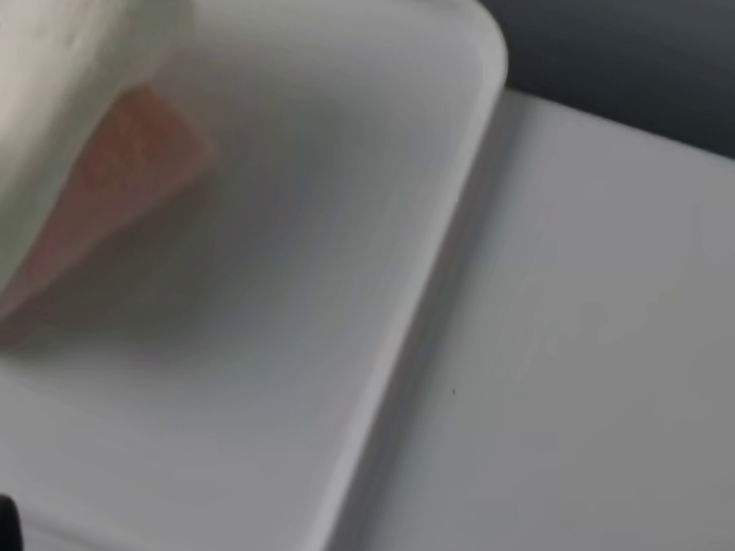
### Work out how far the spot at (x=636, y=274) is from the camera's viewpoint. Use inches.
15.0 in

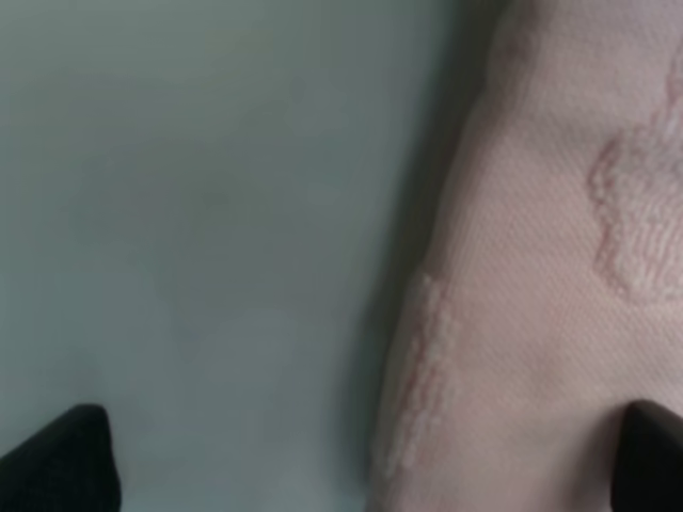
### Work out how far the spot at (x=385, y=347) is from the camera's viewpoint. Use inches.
4.6 in

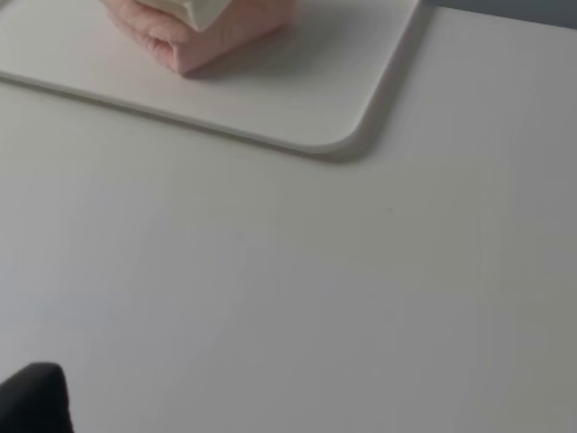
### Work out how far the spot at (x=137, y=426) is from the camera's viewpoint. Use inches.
14.2 in

